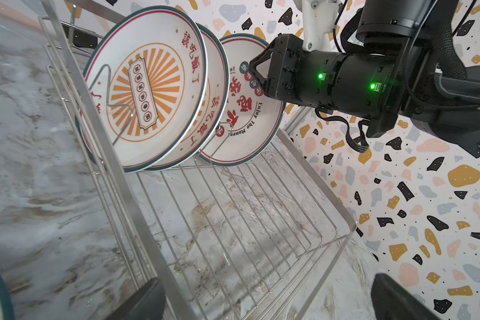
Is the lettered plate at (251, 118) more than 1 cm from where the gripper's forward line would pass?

yes

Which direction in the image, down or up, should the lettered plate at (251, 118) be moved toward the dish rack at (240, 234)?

down

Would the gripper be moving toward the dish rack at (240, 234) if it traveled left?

yes

